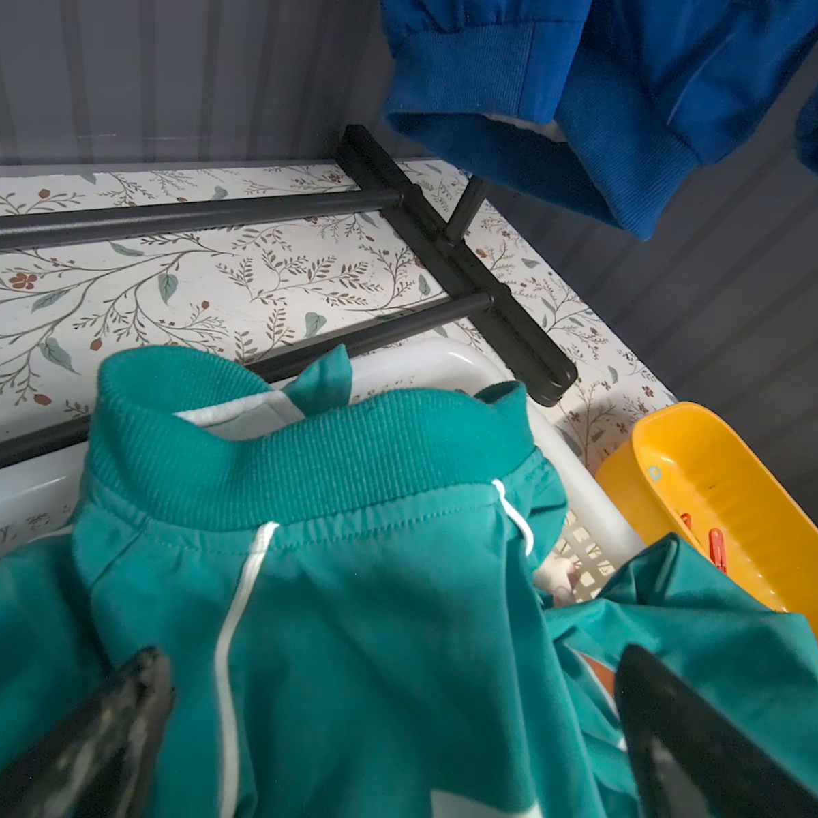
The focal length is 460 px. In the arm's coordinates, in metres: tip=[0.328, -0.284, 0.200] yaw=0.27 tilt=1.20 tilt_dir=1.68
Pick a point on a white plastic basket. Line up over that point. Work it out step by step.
White plastic basket: pixel (414, 362)
Spot straight below the gripper: (250, 755)
Error right in the picture ~ 0.047 m
Error up in the picture ~ 0.171 m
Picture right, in the arm's axes = (cos(yaw), sin(yaw)) = (cos(0.27), sin(0.27)) = (0.964, 0.267)
Picture up, in the arm's axes = (-sin(yaw), cos(yaw)) = (-0.267, 0.964)
Move = error right * picture right + error up * picture up = 0.047 * (0.964, 0.267) + 0.171 * (-0.267, 0.964) = (0.000, 0.177) m
Target = tip + move = (0.328, -0.284) + (0.000, 0.177) = (0.328, -0.107) m
Length of the move = sqrt(0.000**2 + 0.177**2) = 0.177 m
Lined up before the move (within 0.02 m)? 0.177 >= 0.02, so no
